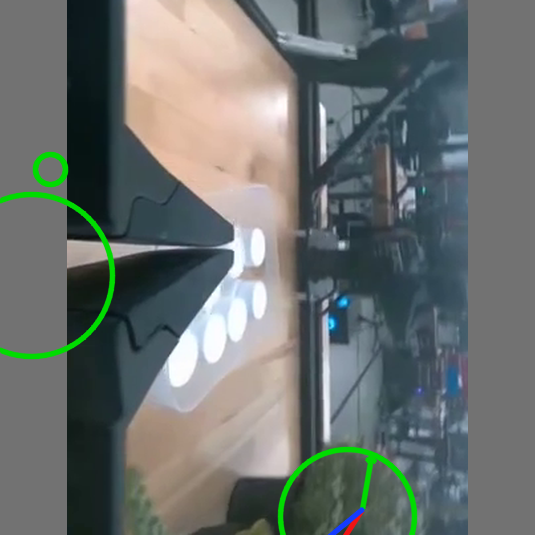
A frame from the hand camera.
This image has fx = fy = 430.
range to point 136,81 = 353mm
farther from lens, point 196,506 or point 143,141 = point 196,506
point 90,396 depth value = 42mm
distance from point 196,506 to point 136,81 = 413mm
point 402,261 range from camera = 569mm
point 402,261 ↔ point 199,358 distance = 338mm
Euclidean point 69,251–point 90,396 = 278mm
